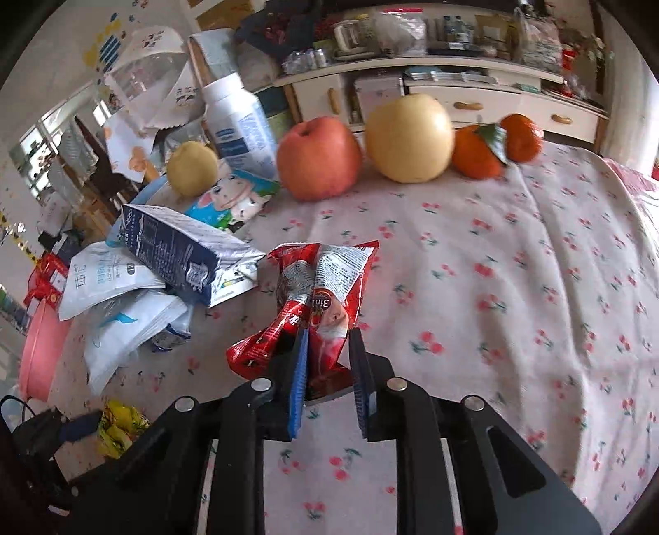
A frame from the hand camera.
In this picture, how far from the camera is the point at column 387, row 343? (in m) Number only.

0.134

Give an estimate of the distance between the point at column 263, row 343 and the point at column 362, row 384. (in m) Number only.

0.060

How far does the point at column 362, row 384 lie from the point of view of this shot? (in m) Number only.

0.079

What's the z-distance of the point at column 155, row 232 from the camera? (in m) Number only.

0.143

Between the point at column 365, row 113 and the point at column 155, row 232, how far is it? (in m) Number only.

1.181

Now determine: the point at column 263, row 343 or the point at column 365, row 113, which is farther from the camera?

point at column 365, row 113

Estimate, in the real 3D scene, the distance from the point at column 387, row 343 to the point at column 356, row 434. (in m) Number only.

0.053

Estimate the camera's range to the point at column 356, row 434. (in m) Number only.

0.108

